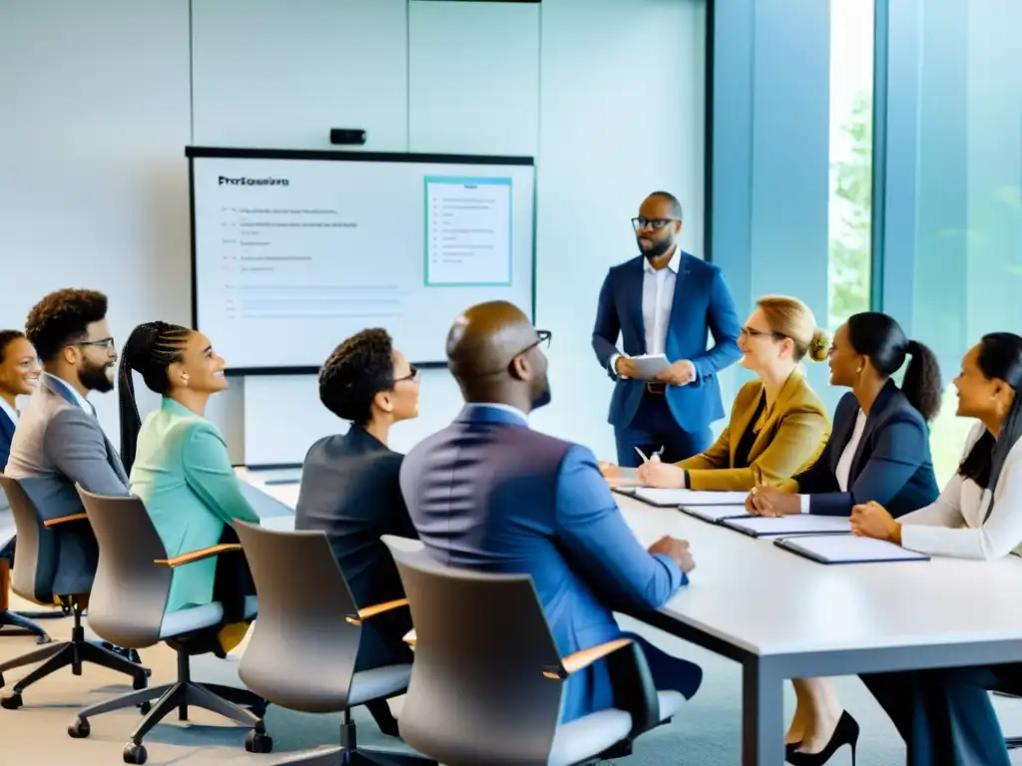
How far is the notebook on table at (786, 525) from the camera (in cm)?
362.1
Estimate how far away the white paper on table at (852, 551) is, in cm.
326.0
